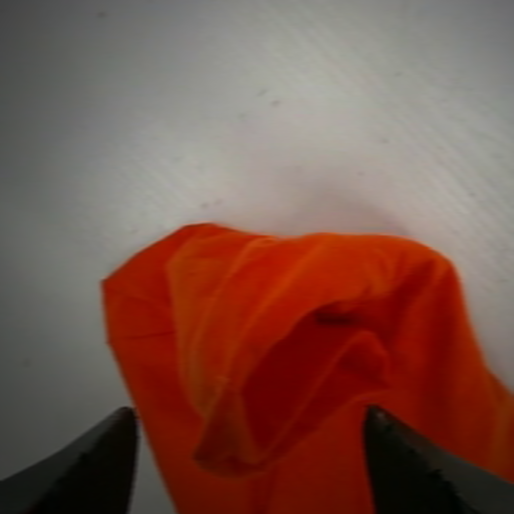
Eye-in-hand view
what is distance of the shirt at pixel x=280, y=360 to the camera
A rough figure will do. 9 inches from the camera.
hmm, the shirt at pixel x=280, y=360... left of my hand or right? My answer: right.
